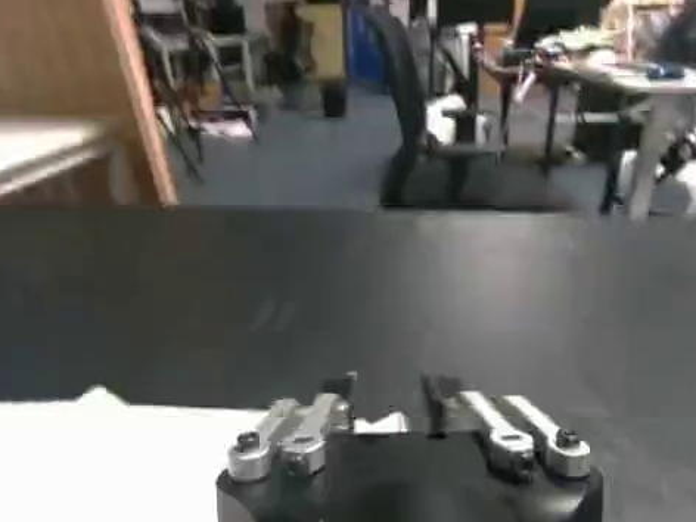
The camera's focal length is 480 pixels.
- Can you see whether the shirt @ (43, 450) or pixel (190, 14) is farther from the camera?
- That would be pixel (190, 14).
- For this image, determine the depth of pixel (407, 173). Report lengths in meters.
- Around 1.507 meters.
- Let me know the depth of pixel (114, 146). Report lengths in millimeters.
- Roughly 1118 millimeters from the viewpoint.
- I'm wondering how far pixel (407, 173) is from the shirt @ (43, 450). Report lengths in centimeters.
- Looks like 136.0 centimeters.
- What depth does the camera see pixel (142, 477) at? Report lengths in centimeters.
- Looks like 22.7 centimeters.
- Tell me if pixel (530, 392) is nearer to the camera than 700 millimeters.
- yes
